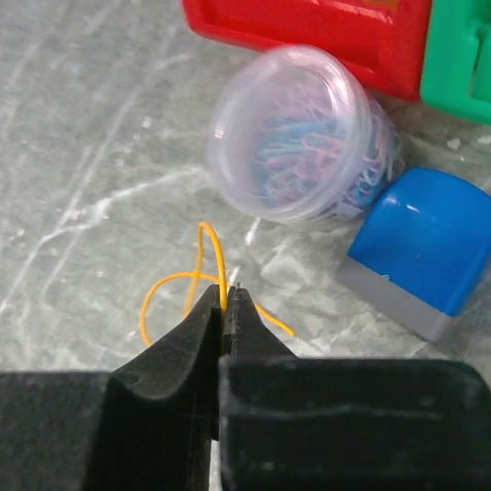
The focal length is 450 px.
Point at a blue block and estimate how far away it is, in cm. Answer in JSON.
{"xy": [426, 251], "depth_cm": 15.0}
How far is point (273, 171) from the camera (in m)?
0.161
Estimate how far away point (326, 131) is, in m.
0.147
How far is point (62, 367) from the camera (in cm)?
29.0
